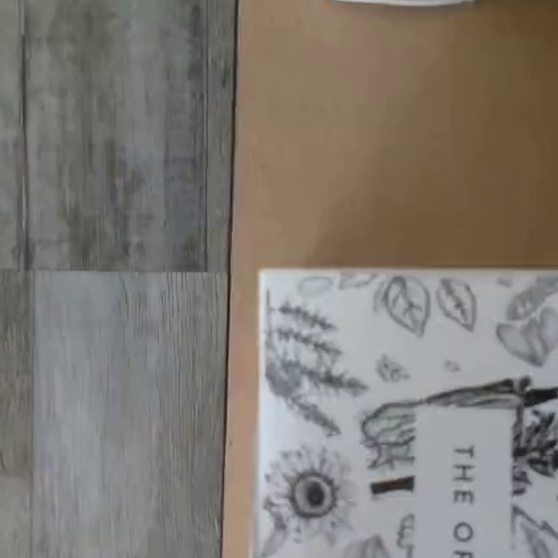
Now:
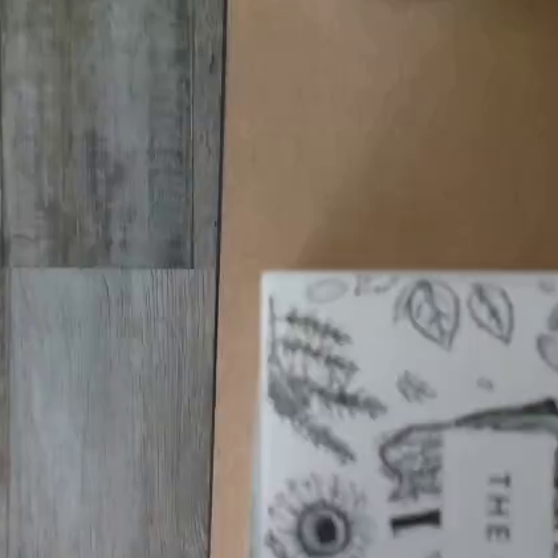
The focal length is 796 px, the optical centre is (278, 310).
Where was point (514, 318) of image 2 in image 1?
[477, 309]
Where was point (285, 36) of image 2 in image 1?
[292, 51]
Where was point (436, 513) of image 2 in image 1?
[410, 479]
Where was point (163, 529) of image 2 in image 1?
[179, 520]
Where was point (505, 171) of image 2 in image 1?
[502, 177]
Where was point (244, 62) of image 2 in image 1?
[254, 76]
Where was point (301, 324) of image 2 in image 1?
[293, 314]
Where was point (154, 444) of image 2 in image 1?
[170, 439]
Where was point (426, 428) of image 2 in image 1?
[400, 405]
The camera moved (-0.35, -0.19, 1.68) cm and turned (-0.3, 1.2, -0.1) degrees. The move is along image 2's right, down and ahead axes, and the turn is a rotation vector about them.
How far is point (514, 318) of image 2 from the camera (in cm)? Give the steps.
In image 1: (477, 309)
Lens distortion: small
Corrected for the turn = (477, 309) rotated by (0.3, -1.2, 0.1) degrees = (459, 305)
Shift in x = 459 - 514 = -55 px
Pixels from centre = 459 - 278 = 181 px
Depth = (focal length · move right - pixels from centre · move ahead) / shift = (796 · (-0.35) - 181 · 1.68) / (-55) = (-278.6 - 304.08) / (-55) = -582.68 / (-55) = 10.6 cm
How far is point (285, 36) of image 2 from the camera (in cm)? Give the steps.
In image 1: (292, 51)
Lens distortion: small
Corrected for the turn = (292, 51) rotated by (0.3, -1.2, 0.1) degrees = (276, 46)
Shift in y = 46 - 36 = 10 px
Pixels from centre = 46 - 310 = -264 px
Depth = (focal length · move down - pixels from centre · move ahead) / shift = (796 · (-0.19) - (-264) · 1.68) / 10 = (-151.24 - (-443.52)) / 10 = 292.28 / 10 = 29.2 cm
